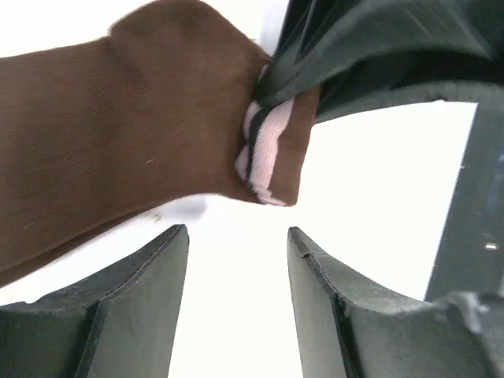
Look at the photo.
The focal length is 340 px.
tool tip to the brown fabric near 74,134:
8 cm.
